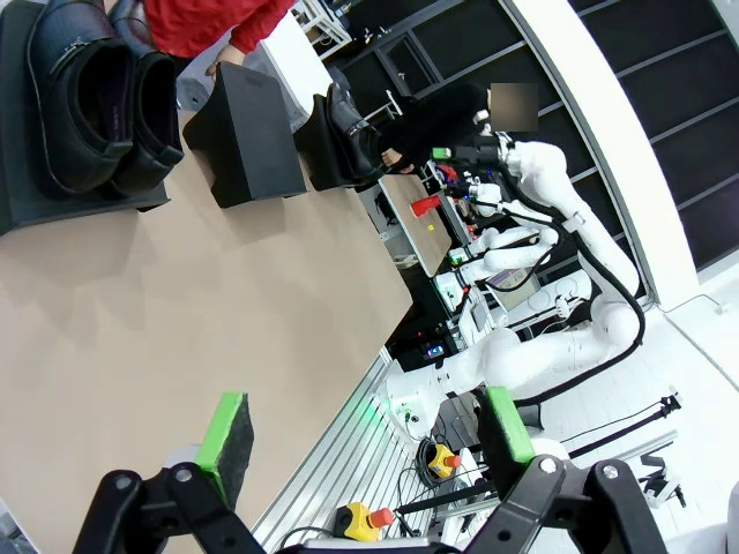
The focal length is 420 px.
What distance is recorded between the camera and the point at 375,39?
4.479m

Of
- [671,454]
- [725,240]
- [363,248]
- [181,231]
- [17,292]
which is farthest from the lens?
[725,240]

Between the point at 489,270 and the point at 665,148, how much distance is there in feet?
10.010

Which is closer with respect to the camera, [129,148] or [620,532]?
[620,532]

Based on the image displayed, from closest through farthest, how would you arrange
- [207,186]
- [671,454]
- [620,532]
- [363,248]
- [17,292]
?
1. [620,532]
2. [17,292]
3. [207,186]
4. [363,248]
5. [671,454]

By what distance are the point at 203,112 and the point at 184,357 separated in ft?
1.305

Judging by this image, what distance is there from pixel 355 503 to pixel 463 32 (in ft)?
15.679

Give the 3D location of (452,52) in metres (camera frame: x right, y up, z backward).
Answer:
(0.940, 2.609, -4.174)

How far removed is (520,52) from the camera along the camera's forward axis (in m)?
3.890

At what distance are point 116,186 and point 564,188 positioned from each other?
0.906 m

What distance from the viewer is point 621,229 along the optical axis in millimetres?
3899

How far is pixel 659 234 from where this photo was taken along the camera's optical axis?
138.26 inches

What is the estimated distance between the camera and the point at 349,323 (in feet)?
2.845

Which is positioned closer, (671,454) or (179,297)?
(179,297)

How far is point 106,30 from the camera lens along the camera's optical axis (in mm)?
289

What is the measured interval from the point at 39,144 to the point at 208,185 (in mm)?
357

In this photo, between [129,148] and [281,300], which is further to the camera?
[281,300]

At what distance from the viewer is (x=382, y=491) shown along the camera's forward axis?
3.049 ft

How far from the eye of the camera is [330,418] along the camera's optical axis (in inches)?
25.82

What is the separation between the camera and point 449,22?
13.391 ft

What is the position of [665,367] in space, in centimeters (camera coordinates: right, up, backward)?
(237.0, -67.2, -270.6)

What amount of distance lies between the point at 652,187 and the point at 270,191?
13.787 ft

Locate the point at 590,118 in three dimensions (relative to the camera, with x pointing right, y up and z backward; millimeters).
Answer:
(2245, 1672, -3600)
